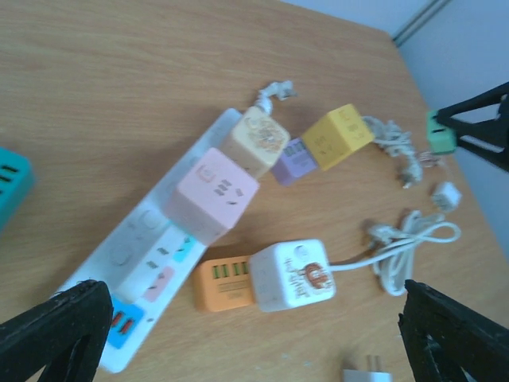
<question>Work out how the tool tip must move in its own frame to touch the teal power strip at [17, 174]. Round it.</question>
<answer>20 centimetres to the left, 3 centimetres down and 16 centimetres forward.</answer>
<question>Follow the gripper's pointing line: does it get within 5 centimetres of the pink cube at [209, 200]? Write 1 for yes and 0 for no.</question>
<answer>0</answer>
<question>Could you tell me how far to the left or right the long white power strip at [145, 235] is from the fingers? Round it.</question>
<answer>10 centimetres to the left.</answer>
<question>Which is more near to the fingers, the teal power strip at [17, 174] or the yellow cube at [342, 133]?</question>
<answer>The teal power strip.</answer>
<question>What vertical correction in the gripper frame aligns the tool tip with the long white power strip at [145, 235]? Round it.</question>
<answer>9 centimetres down.</answer>
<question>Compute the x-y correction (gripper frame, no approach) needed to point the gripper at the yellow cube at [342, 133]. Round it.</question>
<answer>11 centimetres to the right and 3 centimetres down.</answer>
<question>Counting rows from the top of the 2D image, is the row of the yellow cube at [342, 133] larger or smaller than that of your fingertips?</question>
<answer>Smaller.</answer>
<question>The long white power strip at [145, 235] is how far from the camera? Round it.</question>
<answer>29 centimetres.</answer>
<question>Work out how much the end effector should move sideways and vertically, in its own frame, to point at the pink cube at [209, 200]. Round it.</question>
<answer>4 centimetres to the left and 5 centimetres down.</answer>
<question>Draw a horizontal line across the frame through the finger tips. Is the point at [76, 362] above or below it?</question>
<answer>Below.</answer>
